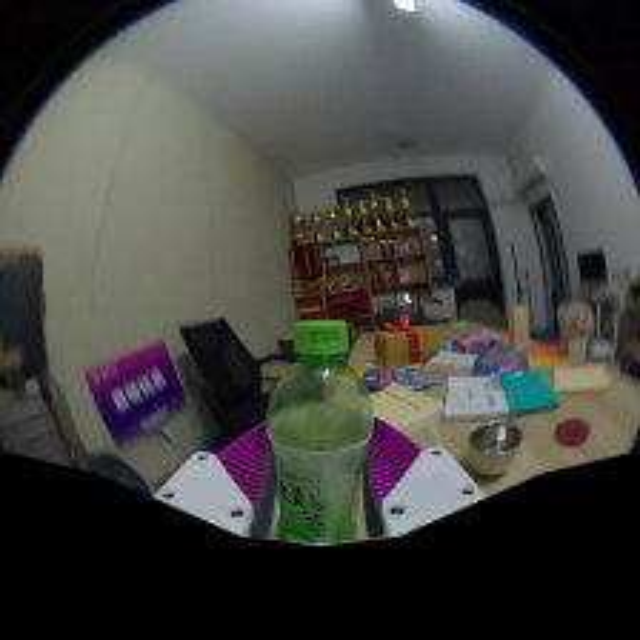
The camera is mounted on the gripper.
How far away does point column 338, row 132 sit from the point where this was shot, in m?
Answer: 2.35 meters
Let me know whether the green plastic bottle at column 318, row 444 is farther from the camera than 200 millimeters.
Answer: no
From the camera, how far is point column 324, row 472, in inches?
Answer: 4 inches
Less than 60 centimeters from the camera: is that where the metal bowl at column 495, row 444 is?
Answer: yes
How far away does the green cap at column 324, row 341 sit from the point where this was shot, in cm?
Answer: 10 centimeters
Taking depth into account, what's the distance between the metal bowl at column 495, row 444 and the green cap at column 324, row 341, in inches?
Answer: 12 inches
